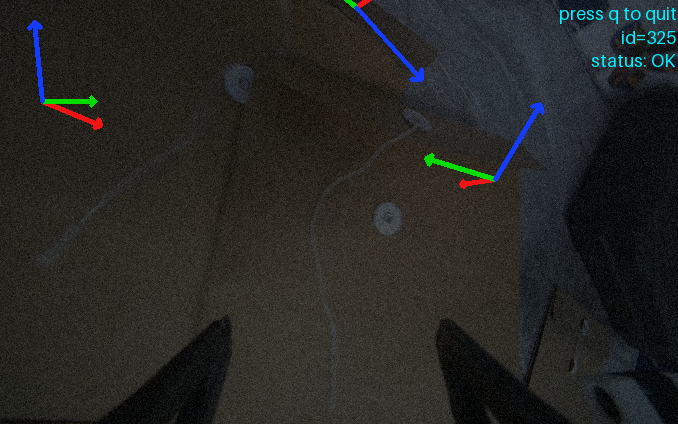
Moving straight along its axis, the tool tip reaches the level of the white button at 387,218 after 12.4 centimeters.
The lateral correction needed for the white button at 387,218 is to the right.
